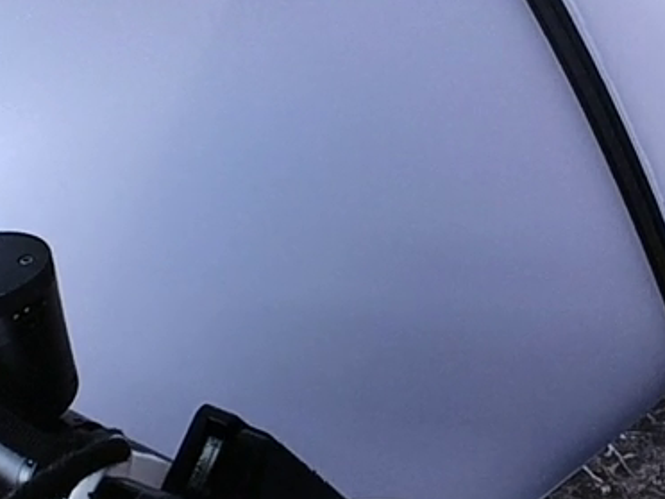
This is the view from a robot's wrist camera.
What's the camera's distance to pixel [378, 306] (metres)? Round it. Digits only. 0.66
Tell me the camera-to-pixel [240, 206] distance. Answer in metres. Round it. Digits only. 0.62
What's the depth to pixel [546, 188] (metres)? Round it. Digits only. 0.70
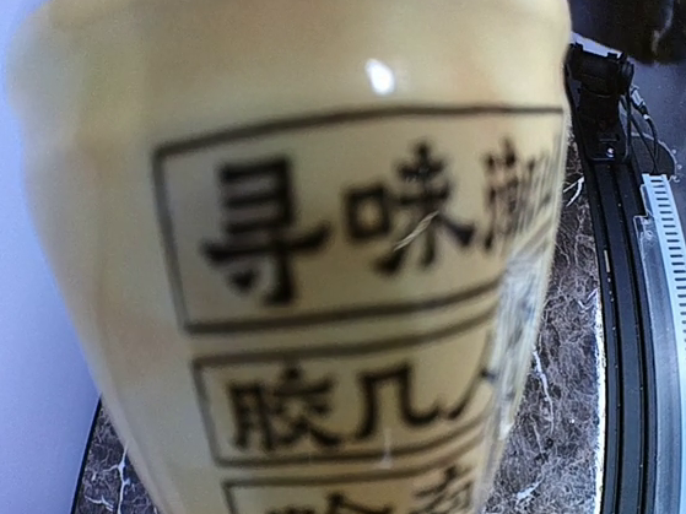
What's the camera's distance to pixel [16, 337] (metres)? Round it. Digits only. 0.48
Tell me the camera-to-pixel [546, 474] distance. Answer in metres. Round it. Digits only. 0.35
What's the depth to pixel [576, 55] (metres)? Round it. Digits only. 0.45
